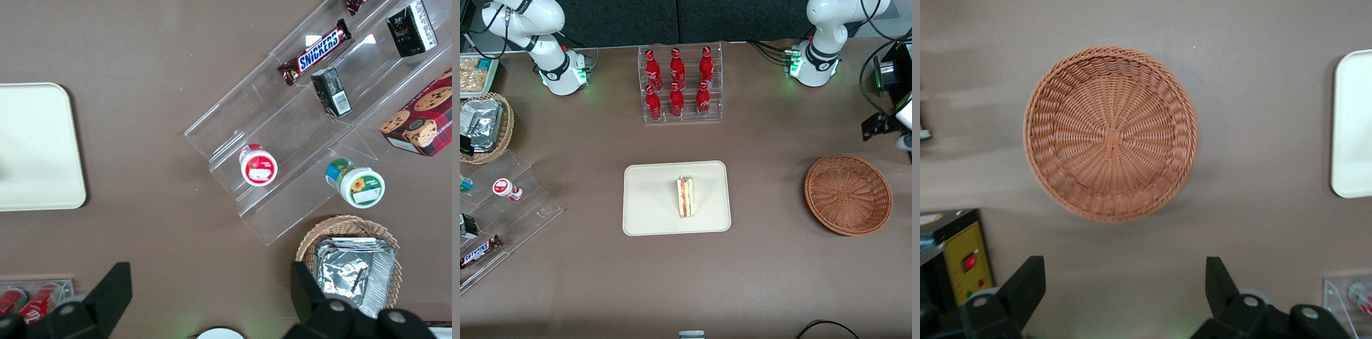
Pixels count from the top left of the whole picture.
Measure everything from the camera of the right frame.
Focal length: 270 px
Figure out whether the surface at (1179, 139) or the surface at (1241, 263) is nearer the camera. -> The surface at (1179, 139) sits closer.
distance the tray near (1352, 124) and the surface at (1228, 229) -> Best guess: 29.9 cm.
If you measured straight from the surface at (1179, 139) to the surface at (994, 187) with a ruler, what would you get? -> Just about 37.0 cm.
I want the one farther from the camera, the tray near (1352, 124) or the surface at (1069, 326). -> The surface at (1069, 326) is further.
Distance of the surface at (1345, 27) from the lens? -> About 46.8 cm.
